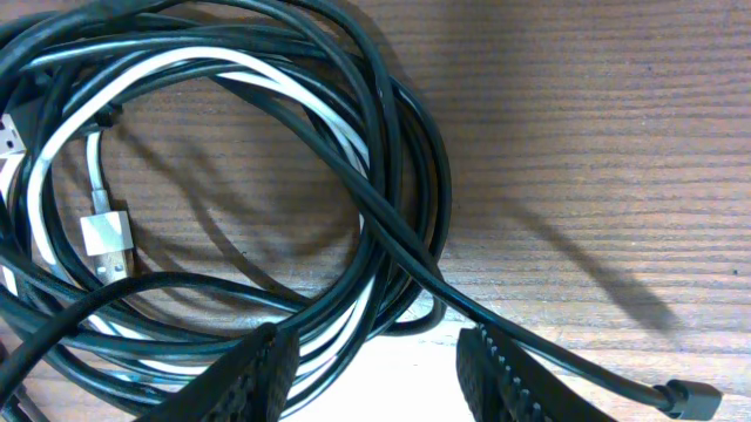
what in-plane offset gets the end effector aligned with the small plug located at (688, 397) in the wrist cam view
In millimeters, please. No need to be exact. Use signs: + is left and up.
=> (-105, -40)
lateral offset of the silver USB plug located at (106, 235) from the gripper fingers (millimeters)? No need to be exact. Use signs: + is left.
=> 93
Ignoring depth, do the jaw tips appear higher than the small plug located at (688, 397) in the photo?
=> yes
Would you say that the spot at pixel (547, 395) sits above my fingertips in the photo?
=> no
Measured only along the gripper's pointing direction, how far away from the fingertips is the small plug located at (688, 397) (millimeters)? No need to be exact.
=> 16
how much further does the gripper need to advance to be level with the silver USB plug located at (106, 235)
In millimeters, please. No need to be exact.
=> 42
